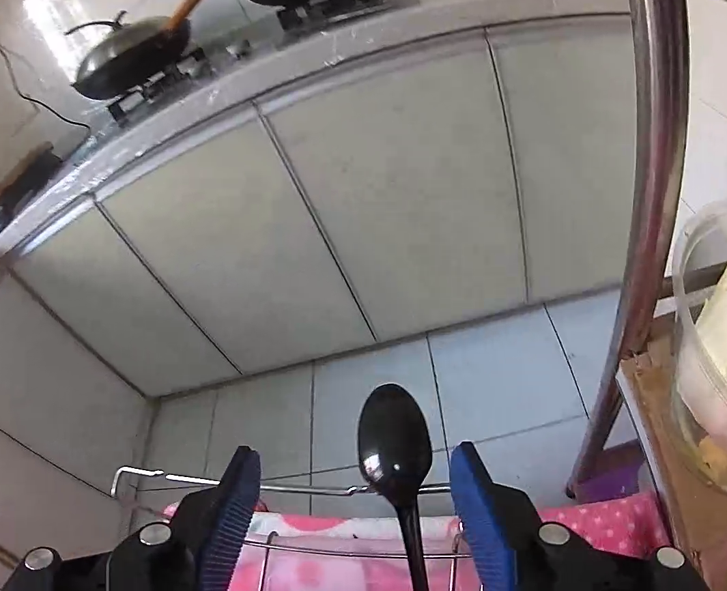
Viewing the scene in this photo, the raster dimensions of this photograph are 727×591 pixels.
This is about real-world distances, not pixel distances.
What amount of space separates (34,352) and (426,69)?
3.563 feet

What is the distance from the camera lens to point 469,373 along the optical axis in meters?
0.99

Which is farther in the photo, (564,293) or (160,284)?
(564,293)

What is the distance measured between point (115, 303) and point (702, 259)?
110.7cm

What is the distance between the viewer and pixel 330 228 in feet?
2.71

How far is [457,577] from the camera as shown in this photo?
0.26 m

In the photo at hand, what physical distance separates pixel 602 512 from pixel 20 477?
109.5 cm

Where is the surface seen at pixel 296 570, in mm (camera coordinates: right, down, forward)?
(-58, 237, 306)

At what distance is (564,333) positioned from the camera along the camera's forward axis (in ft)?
3.20

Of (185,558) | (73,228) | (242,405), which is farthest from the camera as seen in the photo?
(242,405)

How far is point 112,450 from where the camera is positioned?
3.287 feet

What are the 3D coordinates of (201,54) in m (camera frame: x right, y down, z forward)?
(-0.400, -0.627, 0.889)

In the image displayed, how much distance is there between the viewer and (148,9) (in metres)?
0.88

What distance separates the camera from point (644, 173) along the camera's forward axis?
0.24 metres

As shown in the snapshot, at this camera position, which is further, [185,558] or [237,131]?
[237,131]

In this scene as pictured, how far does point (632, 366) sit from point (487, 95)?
1.645 ft

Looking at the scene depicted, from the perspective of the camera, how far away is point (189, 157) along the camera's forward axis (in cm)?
69.2
